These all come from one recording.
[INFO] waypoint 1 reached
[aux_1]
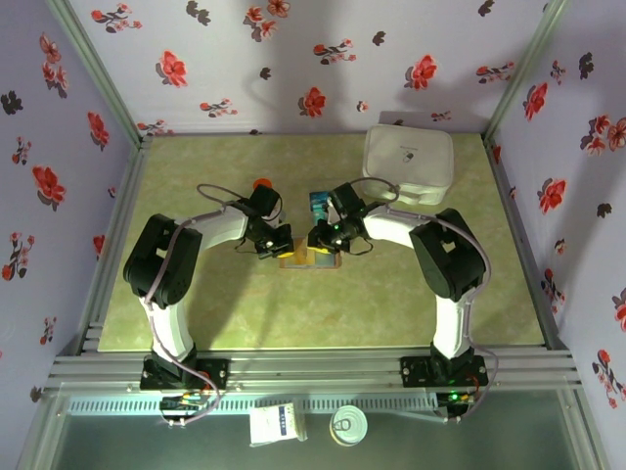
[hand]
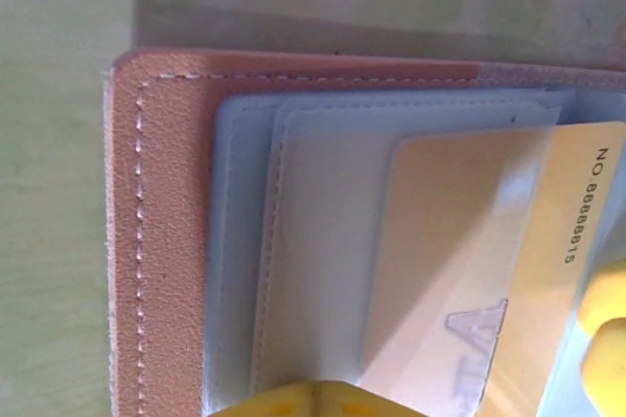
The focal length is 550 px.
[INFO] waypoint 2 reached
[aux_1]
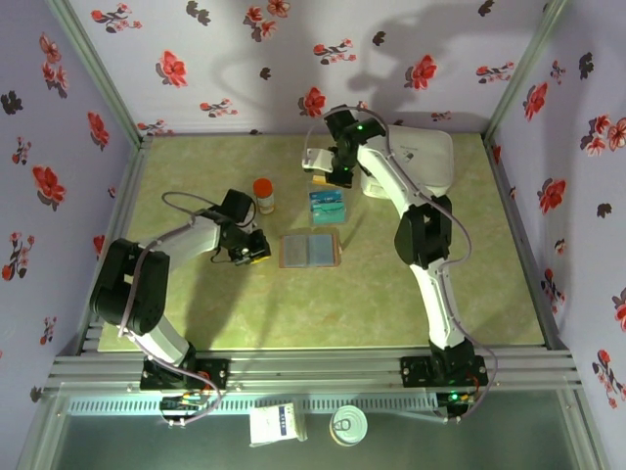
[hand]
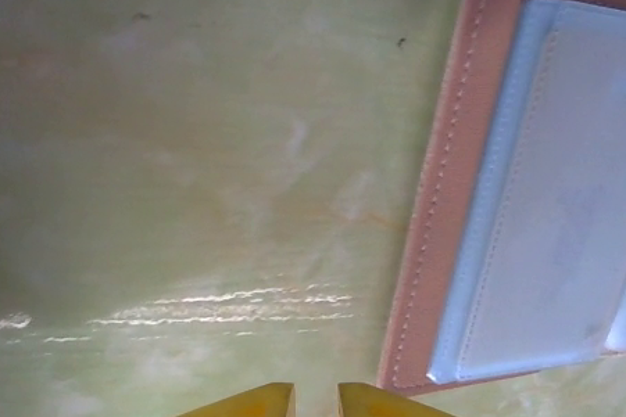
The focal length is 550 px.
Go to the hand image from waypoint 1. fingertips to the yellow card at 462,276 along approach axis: 1.4 cm
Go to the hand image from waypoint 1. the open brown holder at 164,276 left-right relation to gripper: left
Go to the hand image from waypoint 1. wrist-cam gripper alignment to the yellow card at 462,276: 2.7 cm right; 1.2 cm up
